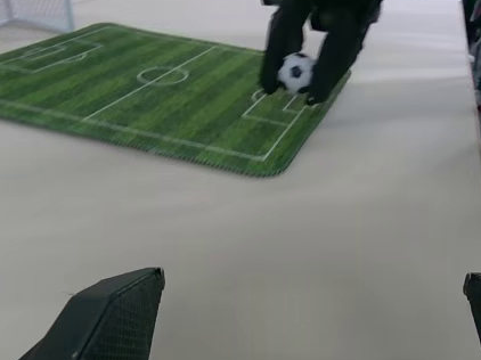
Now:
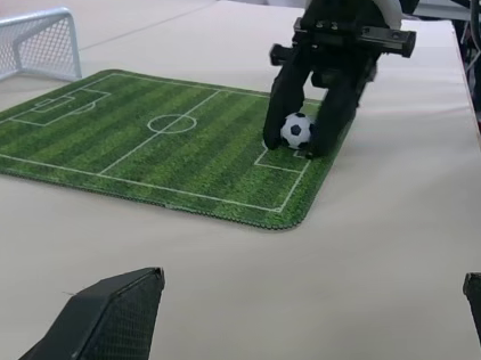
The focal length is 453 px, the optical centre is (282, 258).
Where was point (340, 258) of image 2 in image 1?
[320, 205]
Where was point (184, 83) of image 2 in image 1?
[178, 39]
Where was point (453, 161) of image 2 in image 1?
[444, 122]
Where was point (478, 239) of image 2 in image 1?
[462, 195]
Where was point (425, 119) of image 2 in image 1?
[421, 82]
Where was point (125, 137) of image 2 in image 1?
[114, 86]
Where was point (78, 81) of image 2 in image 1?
[70, 32]
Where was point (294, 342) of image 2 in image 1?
[266, 278]
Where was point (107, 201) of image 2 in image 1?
[91, 144]
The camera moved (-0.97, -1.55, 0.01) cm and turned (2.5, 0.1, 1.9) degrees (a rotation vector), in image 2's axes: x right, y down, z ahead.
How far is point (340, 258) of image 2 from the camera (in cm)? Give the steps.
In image 1: (320, 205)
Lens distortion: small
Corrected for the turn = (320, 205) rotated by (-2.5, -0.1, -1.9) degrees = (318, 224)
Parallax in y = 224 − 258 = -34 px
Pixels from centre = 224 − 258 = -34 px
Depth = (focal length × move down − pixels from centre × move ahead) / parallax = (453 × (-1.55) − (-34) × 0.01) / (-34) = (-702.15 − (-0.34)) / (-34) = -701.81 / (-34) = 20.6 cm
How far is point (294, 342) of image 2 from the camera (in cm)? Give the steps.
In image 1: (266, 278)
Lens distortion: small
Corrected for the turn = (266, 278) rotated by (-2.5, -0.1, -1.9) degrees = (266, 298)
Parallax in y = 298 − 342 = -44 px
Pixels from centre = 298 − 258 = 40 px
Depth = (focal length × move down − pixels from centre × move ahead) / parallax = (453 × (-1.55) − 40 × 0.01) / (-44) = (-702.15 − 0.4) / (-44) = -702.55 / (-44) = 16.0 cm
